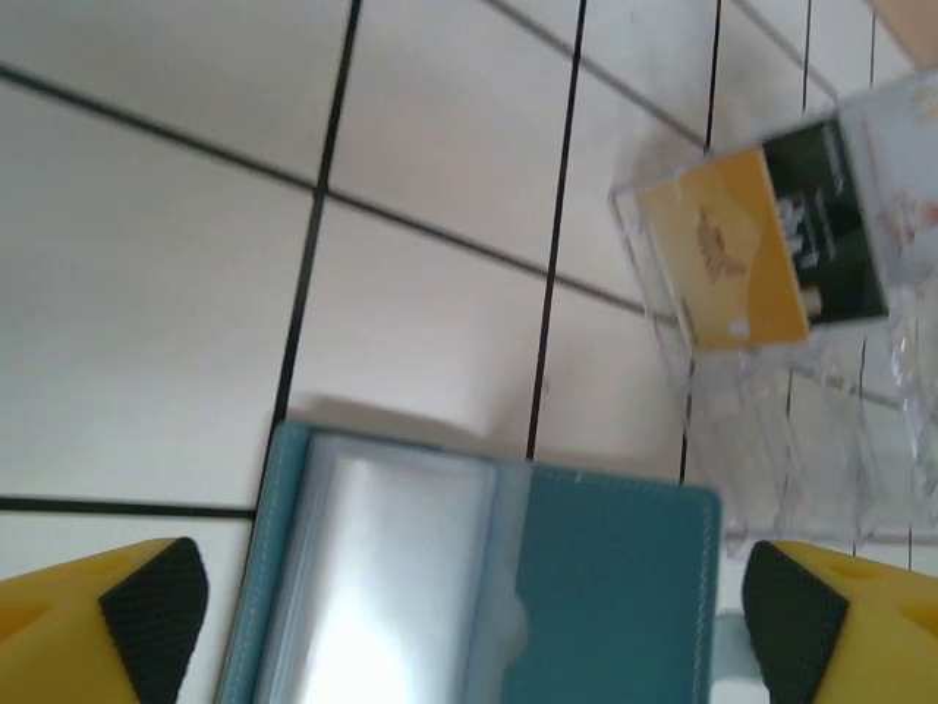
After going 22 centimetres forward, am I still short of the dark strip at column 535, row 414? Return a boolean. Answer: false
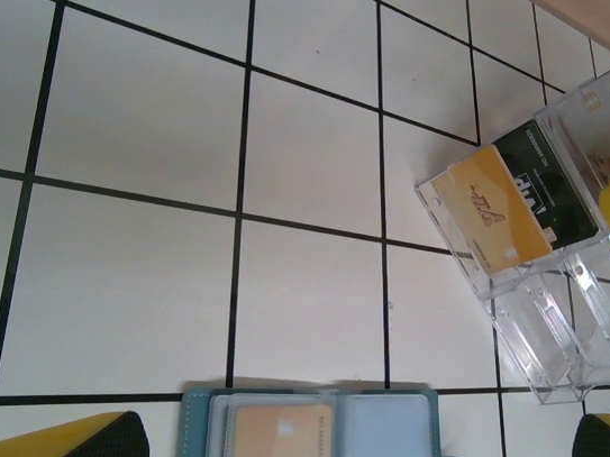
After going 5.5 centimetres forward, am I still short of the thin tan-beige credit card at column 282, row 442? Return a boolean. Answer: true
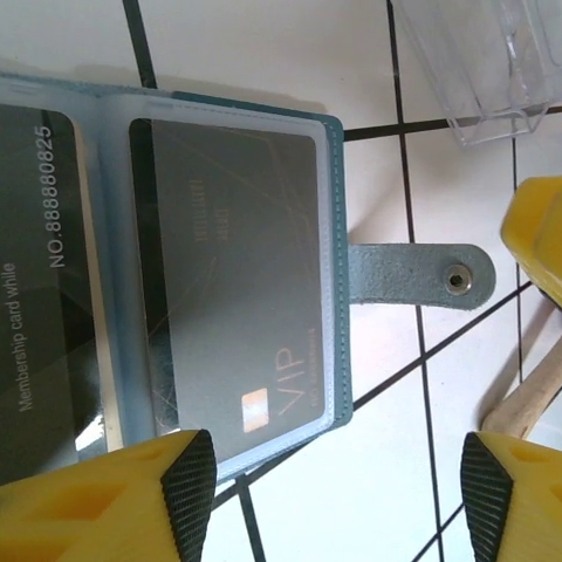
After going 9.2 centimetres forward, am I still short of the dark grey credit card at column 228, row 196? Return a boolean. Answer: false
